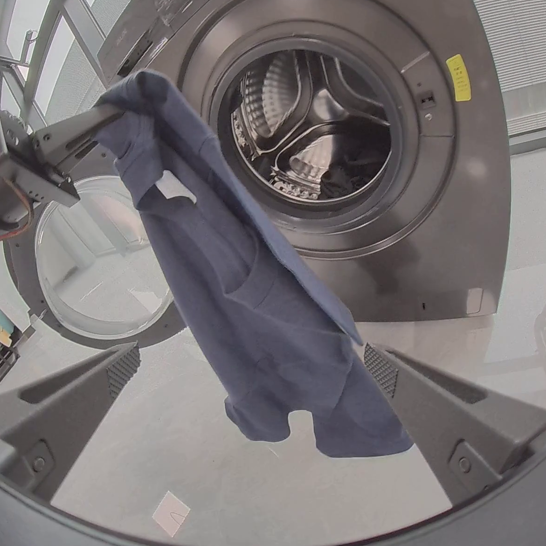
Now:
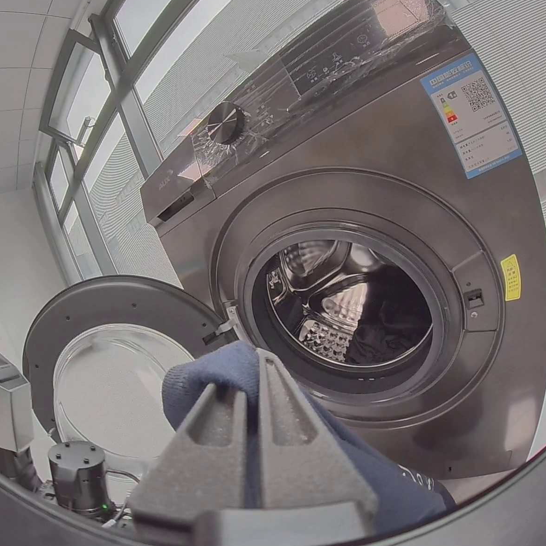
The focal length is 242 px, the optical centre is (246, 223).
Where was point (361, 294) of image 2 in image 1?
[325, 148]
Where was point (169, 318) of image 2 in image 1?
hidden
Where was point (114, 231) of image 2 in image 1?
hidden
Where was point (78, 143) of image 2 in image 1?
[22, 64]
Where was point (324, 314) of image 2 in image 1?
[291, 173]
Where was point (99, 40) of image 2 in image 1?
out of view
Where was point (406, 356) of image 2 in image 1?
[370, 183]
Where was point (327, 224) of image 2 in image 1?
[281, 36]
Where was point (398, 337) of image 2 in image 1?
[362, 177]
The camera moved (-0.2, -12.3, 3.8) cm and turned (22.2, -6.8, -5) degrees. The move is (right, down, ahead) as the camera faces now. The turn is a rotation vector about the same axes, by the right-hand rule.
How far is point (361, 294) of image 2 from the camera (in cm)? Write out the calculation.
Match in image 1: (325, 148)
Lens distortion: too large to triangulate
Depth by eye ≈ 57.8 cm
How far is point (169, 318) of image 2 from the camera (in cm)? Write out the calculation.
Match in image 1: hidden, so can't triangulate
Depth by eye ≈ 39.8 cm
